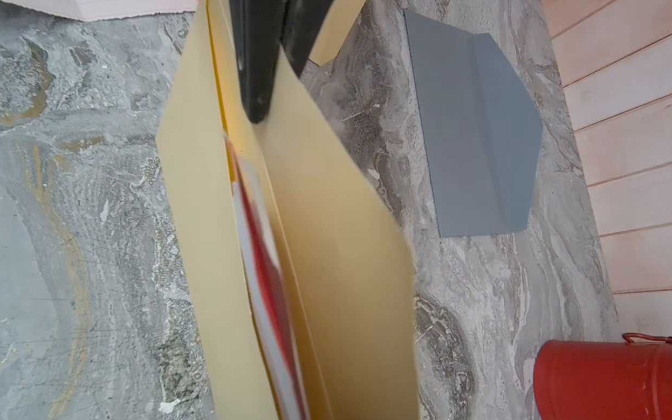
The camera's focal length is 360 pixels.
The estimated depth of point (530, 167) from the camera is 46.1 cm.
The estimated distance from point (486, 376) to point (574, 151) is 34.9 cm.
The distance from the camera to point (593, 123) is 54.6 cm.
